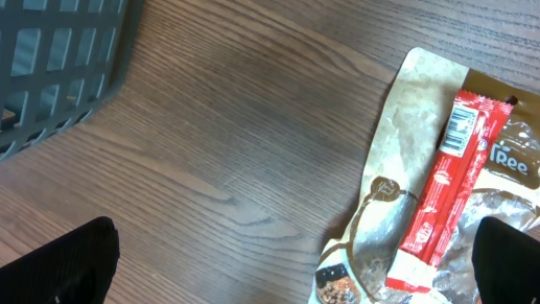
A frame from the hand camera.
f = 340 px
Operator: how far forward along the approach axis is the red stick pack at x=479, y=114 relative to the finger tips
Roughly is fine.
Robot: 12 centimetres in the pointing direction.
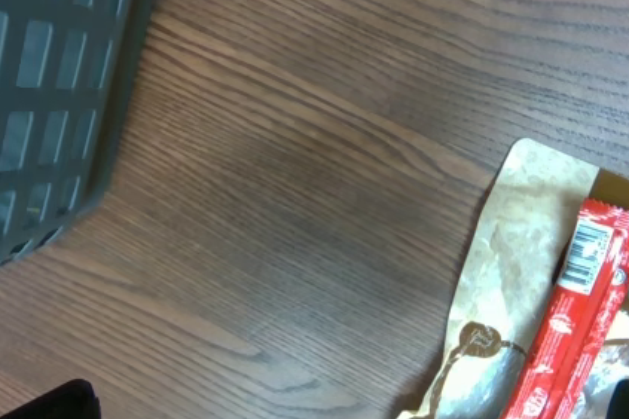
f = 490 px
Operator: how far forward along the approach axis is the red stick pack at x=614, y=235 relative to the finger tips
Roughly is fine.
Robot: 12 centimetres in the pointing direction.
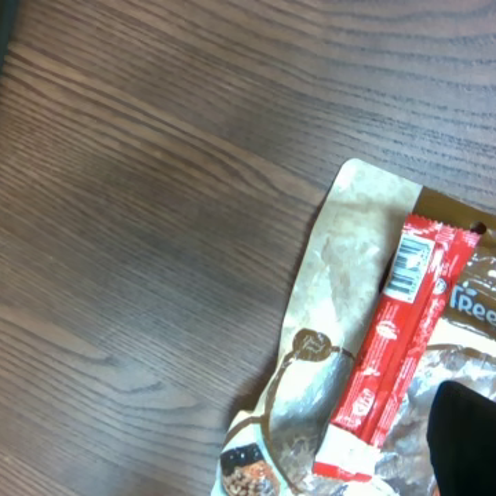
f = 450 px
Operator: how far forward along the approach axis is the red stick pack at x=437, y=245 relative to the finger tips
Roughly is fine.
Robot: 12 centimetres in the pointing direction.
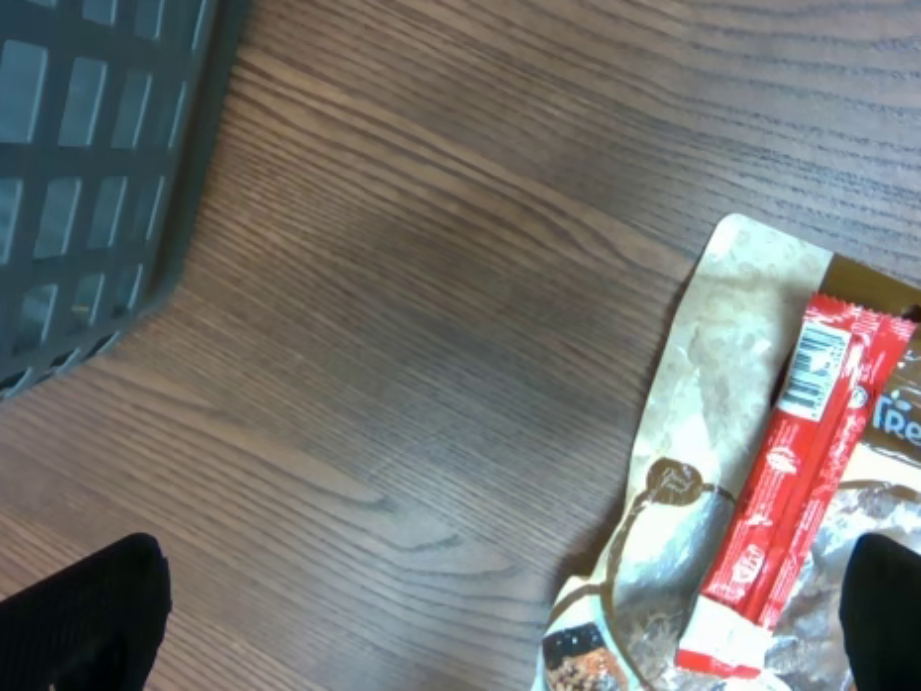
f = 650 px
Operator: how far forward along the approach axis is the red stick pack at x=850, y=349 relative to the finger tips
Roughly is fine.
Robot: 12 centimetres in the pointing direction.
